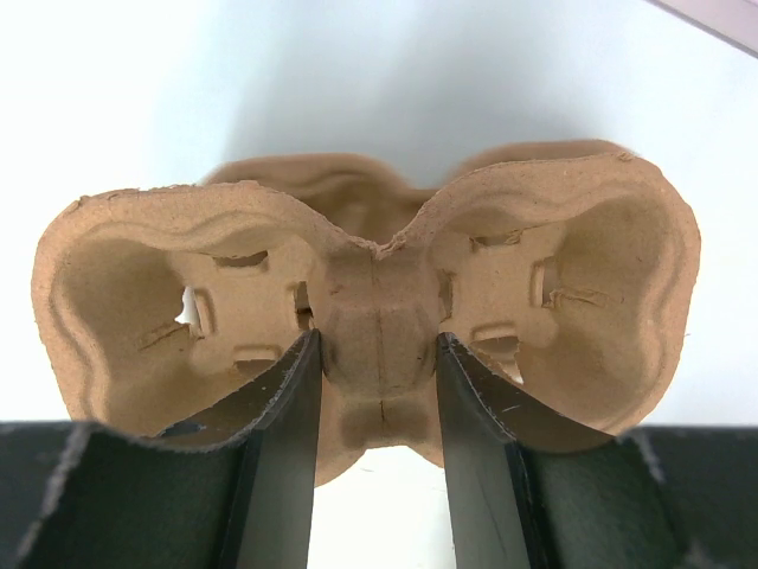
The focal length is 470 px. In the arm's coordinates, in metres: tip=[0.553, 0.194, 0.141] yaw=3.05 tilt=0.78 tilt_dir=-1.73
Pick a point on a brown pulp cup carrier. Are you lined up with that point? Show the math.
Brown pulp cup carrier: at (553, 254)
Spot straight below the gripper: (380, 340)
Gap right in the image ≈ 0.072 m
Gap up in the image ≈ 0.026 m
Image right, in the arm's axes = (cos(yaw), sin(yaw)) = (cos(3.05), sin(3.05)) = (-0.996, 0.091)
Image up, in the arm's axes = (-sin(yaw), cos(yaw)) = (-0.091, -0.996)
Move = gap right × image right + gap up × image up = 0.072 × (-0.996, 0.091) + 0.026 × (-0.091, -0.996) = (-0.074, -0.019) m
Target = tip + move = (0.553, 0.194) + (-0.074, -0.019) = (0.479, 0.175) m
Distance to move = √((-0.074)² + (-0.019)²) = 0.076 m
Lined up (within 0.02 m)? 0.076 ≥ 0.02, so no
